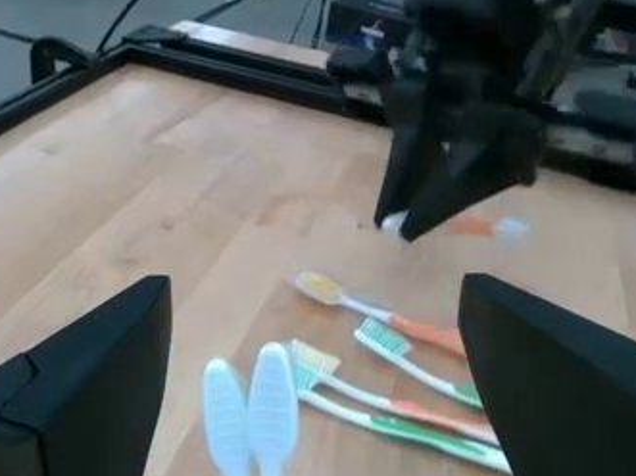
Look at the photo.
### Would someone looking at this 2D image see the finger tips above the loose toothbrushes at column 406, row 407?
yes

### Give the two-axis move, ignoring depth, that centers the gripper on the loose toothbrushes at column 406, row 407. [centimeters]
7.4 to the right; 17.9 down

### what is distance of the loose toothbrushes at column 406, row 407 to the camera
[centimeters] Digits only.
34.6

